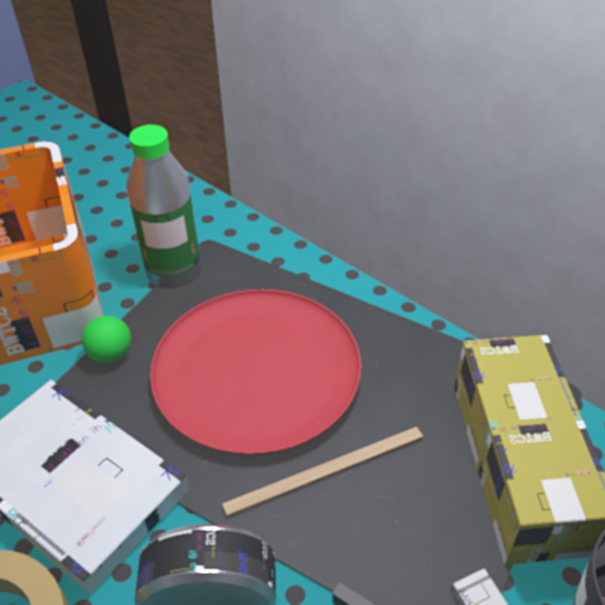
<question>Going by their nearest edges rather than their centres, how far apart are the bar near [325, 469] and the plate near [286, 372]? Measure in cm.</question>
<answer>2.0 centimeters.</answer>
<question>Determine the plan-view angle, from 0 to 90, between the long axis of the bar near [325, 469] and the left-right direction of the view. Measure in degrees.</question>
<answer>24°.</answer>
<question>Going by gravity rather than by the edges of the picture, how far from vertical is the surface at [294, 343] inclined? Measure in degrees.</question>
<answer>90°.</answer>
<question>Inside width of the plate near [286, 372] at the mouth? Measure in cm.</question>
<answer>17.0 centimeters.</answer>
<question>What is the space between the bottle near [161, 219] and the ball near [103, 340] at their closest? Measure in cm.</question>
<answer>6.8 centimeters.</answer>
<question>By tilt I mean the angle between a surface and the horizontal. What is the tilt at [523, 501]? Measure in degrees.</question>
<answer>0°.</answer>
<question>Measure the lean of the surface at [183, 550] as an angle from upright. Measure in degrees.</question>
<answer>77°.</answer>
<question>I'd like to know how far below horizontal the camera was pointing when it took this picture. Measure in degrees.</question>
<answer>46°.</answer>
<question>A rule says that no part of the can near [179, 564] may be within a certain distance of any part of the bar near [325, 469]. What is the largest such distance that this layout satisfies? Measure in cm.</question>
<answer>4.6 centimeters.</answer>
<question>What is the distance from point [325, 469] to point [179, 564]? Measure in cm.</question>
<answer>15.8 centimeters.</answer>
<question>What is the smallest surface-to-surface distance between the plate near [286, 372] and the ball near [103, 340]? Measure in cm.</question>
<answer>2.3 centimeters.</answer>
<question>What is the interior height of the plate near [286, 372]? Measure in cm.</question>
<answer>1.1 centimeters.</answer>
